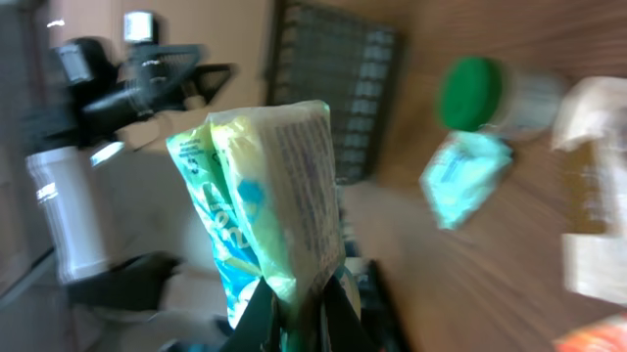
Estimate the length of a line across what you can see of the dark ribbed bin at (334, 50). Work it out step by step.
Actual size ~ 25.3 cm
Edge pixels: (268, 82), (389, 105)
Apparent size = sqrt((389 - 268)**2 + (105 - 82)**2) = 123 px
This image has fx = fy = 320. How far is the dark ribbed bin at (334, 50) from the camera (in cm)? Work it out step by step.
Distance = focal length * actual size / apparent size = 320 * 25.3 / 123 = 65.8 cm
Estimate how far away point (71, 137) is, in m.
0.419
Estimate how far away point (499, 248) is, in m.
0.320
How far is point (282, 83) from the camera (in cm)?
60.3
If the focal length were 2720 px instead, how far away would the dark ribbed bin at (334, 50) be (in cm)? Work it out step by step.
Distance = focal length * actual size / apparent size = 2720 * 25.3 / 123 = 559.5 cm
